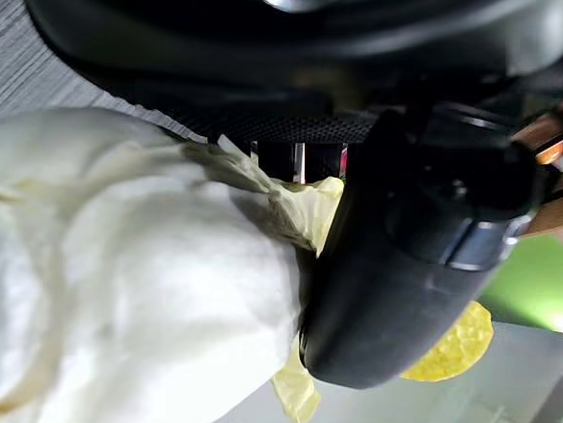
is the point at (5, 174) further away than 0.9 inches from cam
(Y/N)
Y

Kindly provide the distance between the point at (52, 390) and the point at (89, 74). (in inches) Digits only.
2.6

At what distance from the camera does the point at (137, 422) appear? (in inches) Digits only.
1.8

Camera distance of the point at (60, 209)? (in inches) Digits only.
2.1

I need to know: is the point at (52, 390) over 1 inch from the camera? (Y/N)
Y

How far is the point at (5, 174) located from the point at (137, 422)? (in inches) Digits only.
1.8

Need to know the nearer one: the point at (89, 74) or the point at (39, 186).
point at (39, 186)

